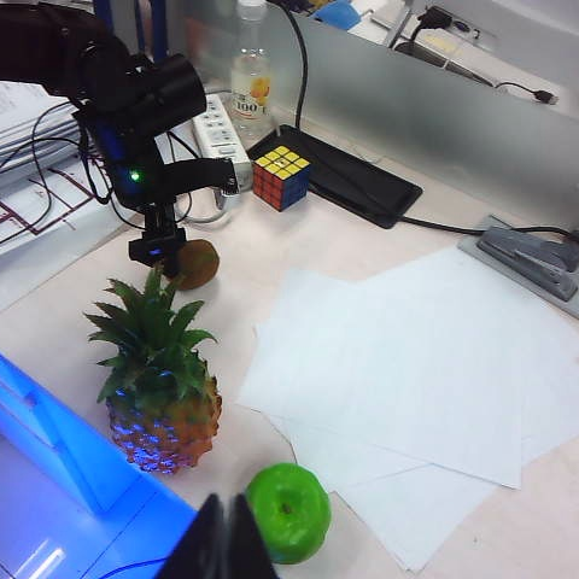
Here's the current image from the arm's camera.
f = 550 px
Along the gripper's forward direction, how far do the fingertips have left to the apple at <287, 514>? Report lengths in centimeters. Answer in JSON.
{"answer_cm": 23.3}
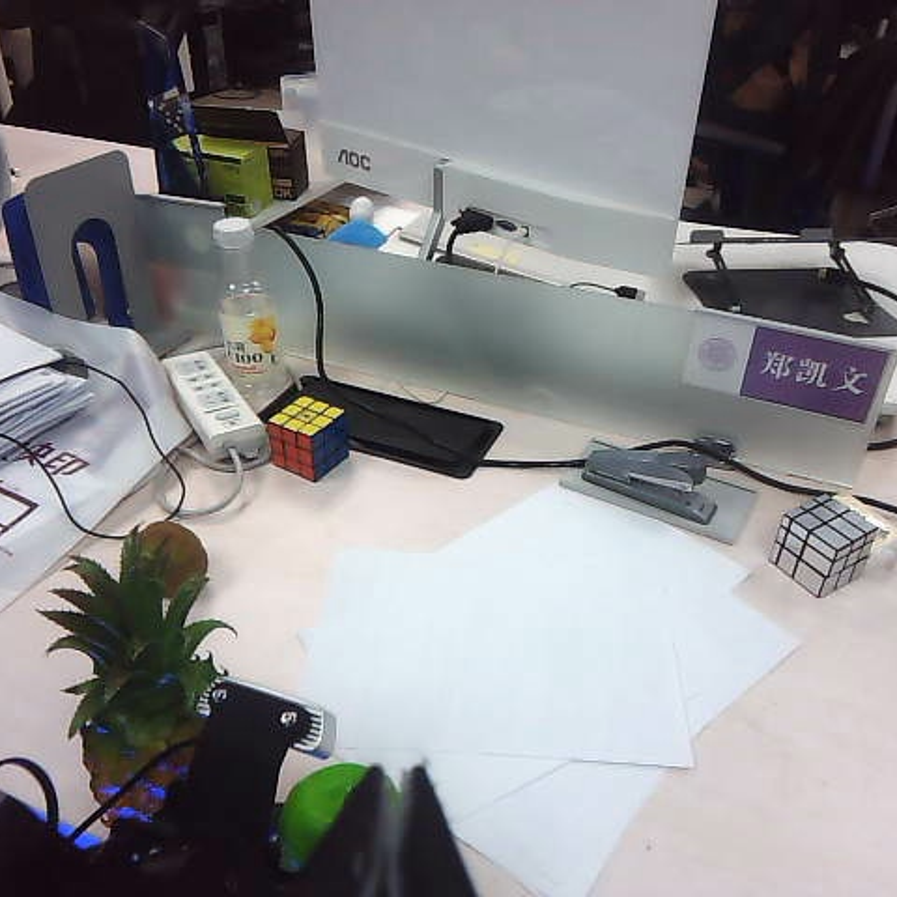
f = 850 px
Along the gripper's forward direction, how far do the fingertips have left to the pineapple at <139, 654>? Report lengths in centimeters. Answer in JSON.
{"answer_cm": 26.4}
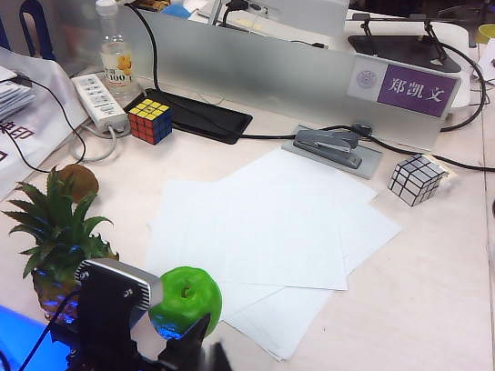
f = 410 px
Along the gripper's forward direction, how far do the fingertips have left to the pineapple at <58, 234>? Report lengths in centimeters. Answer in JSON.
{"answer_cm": 26.1}
